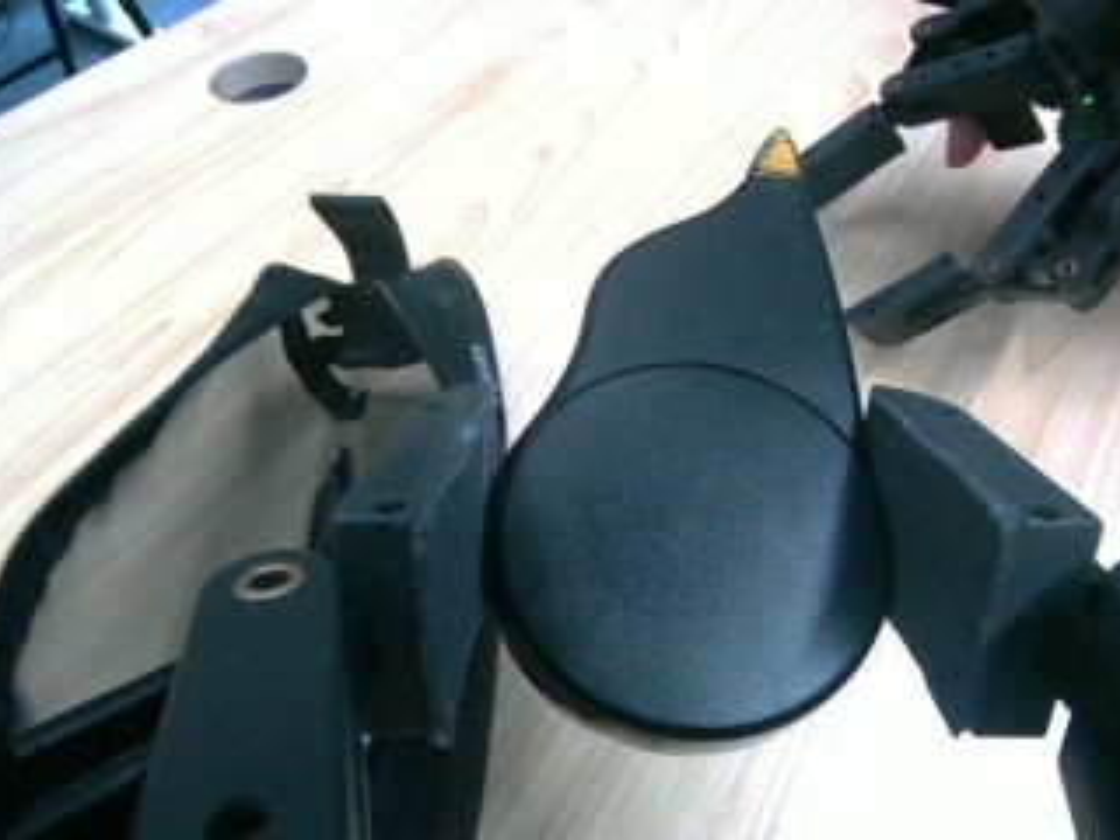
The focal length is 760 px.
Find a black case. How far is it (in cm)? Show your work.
Pixel: (691, 509)
Opposite edges: (503, 482), (857, 417)
Size in pixels = √((857 − 503)² + (482 − 417)²) = 360 px
Real size ≈ 4.6 cm
Depth = focal length × real size ÷ size in pixels = 760 × 4.6 ÷ 360 = 9.7 cm
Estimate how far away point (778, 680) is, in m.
0.083
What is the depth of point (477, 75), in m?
0.387
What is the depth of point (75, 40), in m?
1.535
